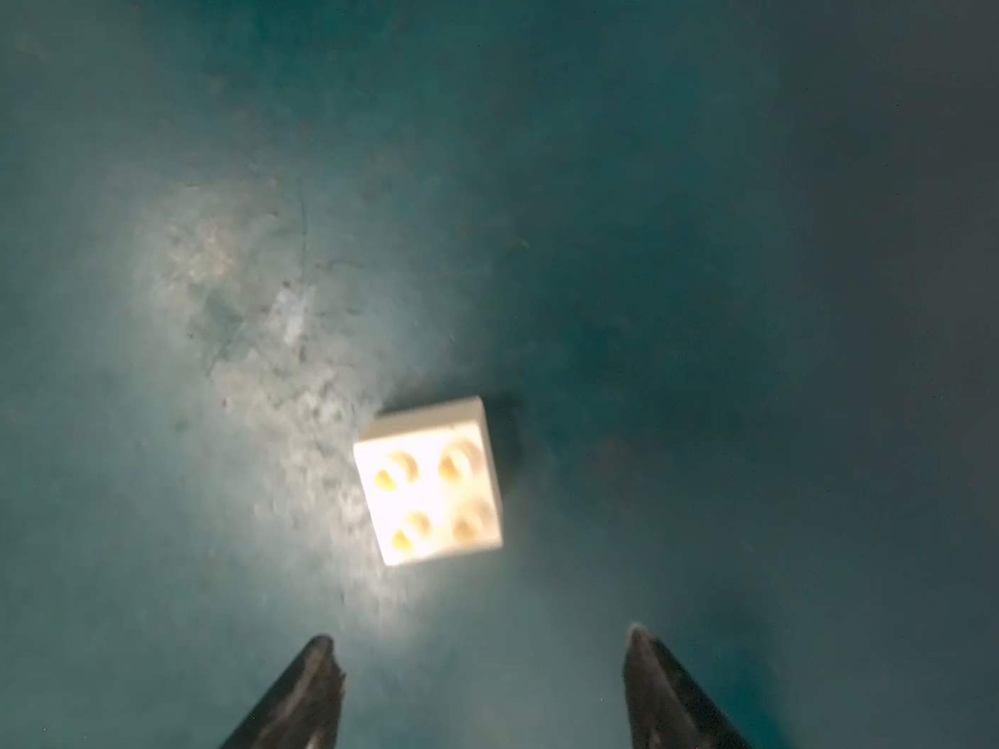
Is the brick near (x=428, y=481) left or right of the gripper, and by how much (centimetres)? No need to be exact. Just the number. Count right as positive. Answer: -1
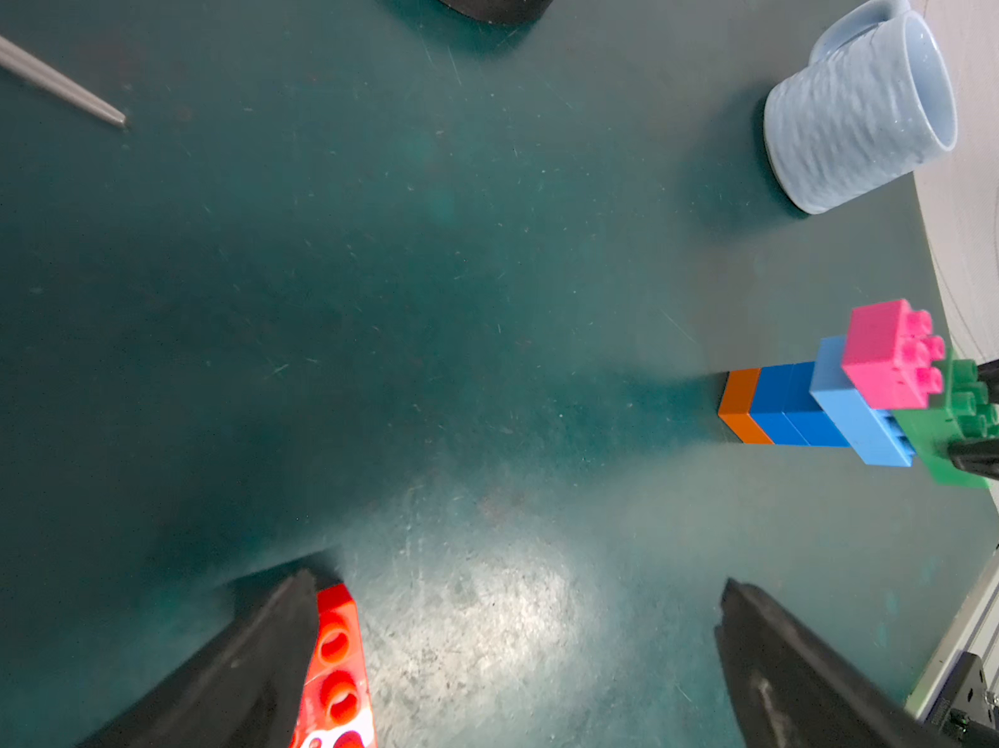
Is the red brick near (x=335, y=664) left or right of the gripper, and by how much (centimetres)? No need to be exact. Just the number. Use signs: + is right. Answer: -5
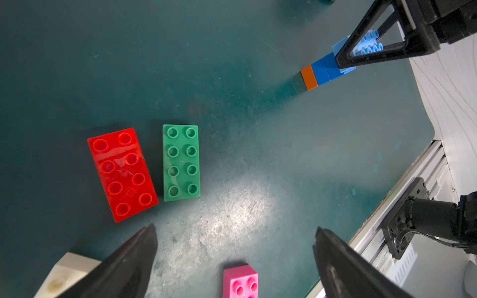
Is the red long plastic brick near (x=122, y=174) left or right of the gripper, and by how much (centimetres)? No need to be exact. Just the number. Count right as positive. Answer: -9
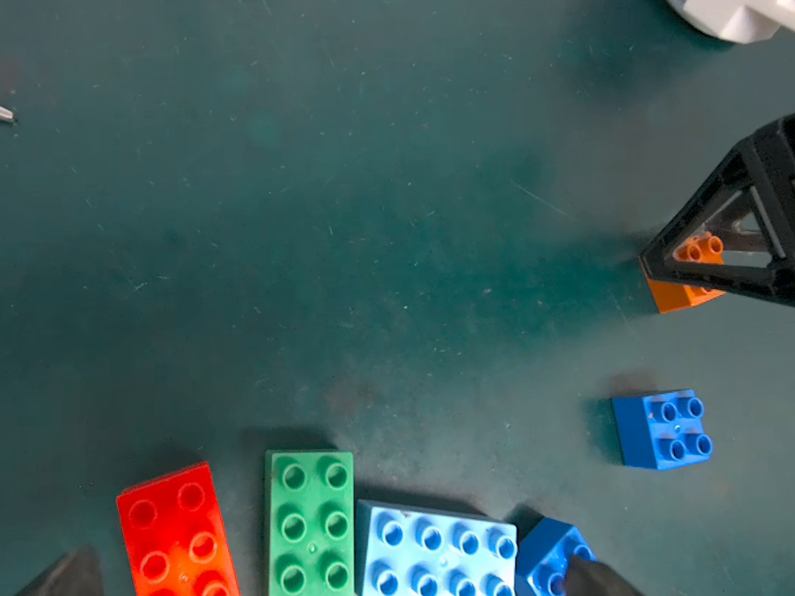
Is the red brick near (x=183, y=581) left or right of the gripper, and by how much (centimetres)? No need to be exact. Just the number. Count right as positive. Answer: -5
